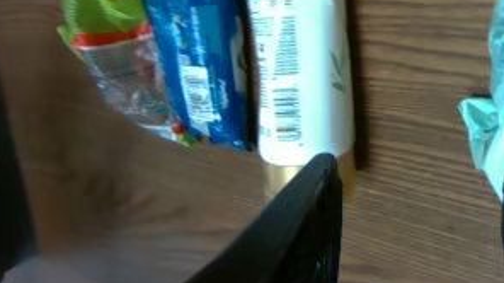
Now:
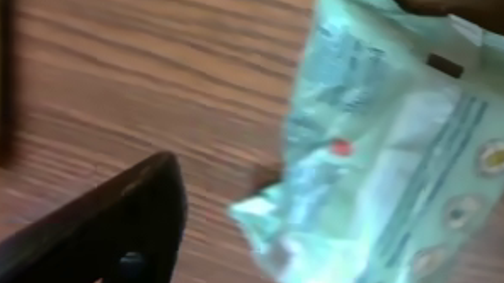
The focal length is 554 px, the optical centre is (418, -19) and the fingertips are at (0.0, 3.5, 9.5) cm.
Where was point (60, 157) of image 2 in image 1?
[402, 156]
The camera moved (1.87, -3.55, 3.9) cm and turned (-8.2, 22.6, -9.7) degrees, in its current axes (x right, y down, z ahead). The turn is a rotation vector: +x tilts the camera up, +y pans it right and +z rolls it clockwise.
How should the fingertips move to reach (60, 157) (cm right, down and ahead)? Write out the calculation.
In image 1: (402, 156)
Lens distortion: small
With the camera's turn undone = (402, 156) rotated by (8.2, -22.6, 9.7) degrees = (148, 60)
Parallax in y = 60 - 157 = -97 px
Pixels from centre = 60 - (-19) = 79 px
Depth = (focal length * move down - pixels from centre * move ahead) / parallax = (554 * (-3.55) - 79 * 3.9) / (-97) = (-1966.7 - 308.1) / (-97) = -2274.8 / (-97) = 23.5 cm
Right of the camera: about -15.4 cm
Down from the camera: about 7.5 cm
From the fingertips = (right, down, depth) - fingertips = (-15.4, 7.5, 23.5) - (0.0, 3.5, 9.5) = (-15.4, 4.0, 14.0) cm
Between the fingers? no
